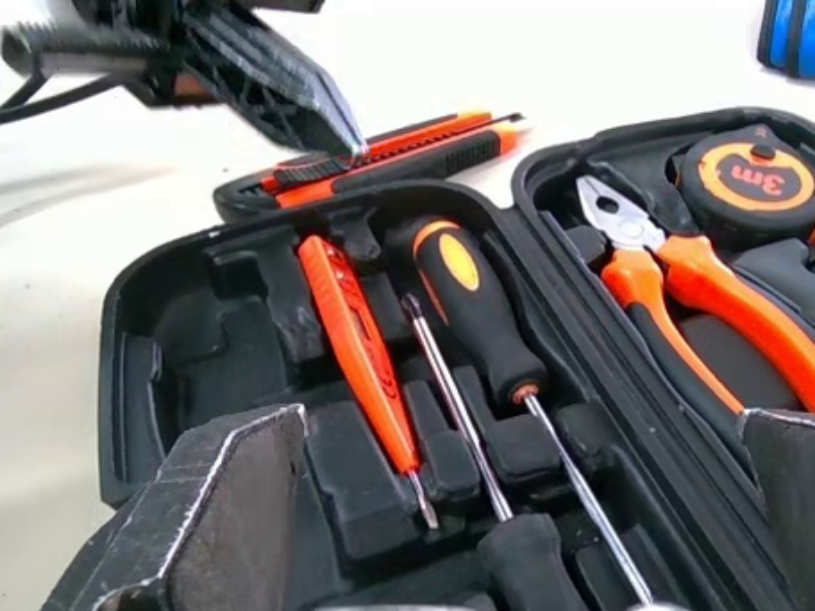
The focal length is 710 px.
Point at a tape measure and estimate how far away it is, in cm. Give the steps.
Pixel: (755, 195)
Opposite edges: (694, 146), (810, 242)
Size in pixels = √((810 − 694)² + (242 − 146)²) = 151 px
Physical size ≈ 4.9 cm
Depth = focal length × physical size ÷ size in pixels = 710 × 4.9 ÷ 151 = 23.0 cm
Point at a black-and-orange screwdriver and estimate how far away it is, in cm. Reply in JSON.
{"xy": [340, 302], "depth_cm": 18.5}
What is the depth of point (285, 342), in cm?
18.6
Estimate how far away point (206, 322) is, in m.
0.201
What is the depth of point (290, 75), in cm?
19.2
